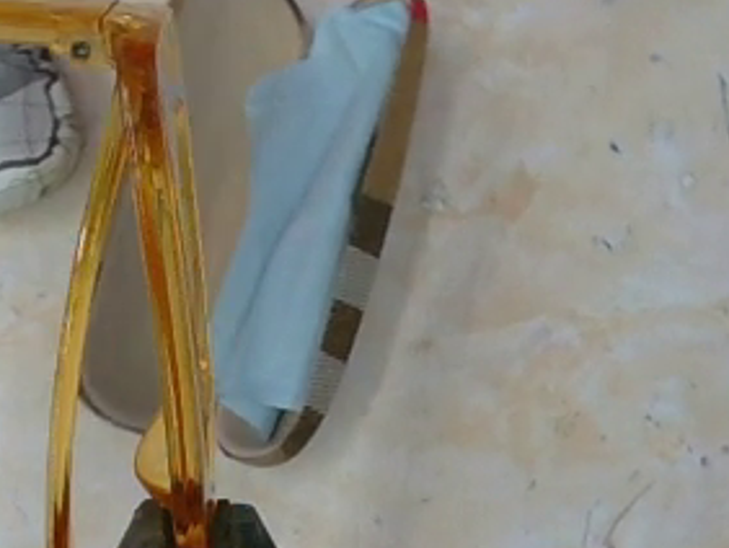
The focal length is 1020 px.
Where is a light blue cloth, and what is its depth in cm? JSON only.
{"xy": [314, 115], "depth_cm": 34.6}
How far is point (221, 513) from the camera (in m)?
0.138
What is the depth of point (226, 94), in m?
0.356
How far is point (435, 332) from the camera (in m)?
0.341
